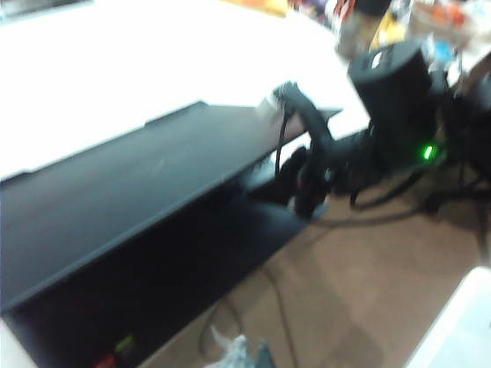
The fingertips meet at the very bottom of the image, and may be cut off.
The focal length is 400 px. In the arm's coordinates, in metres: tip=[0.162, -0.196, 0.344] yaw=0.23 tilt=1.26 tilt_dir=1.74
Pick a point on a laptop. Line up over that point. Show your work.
Laptop: pixel (177, 275)
Where the gripper would land: below the picture
Offset right in the picture ≈ -0.053 m
Offset up in the picture ≈ 0.188 m
Picture right, in the arm's axes = (cos(yaw), sin(yaw)) = (cos(0.23), sin(0.23)) = (0.974, 0.228)
Picture up, in the arm's axes = (-sin(yaw), cos(yaw)) = (-0.228, 0.974)
Move = offset right · picture right + offset up · picture up = -0.053 · (0.974, 0.228) + 0.188 · (-0.228, 0.974) = (-0.094, 0.171) m
Goal = tip + move = (0.162, -0.196) + (-0.094, 0.171) = (0.068, -0.025) m
Length of the move = √((-0.094)² + 0.171²) = 0.195 m
Lined up to begin with (within 0.02 m)? 0.195 ≥ 0.02, so no
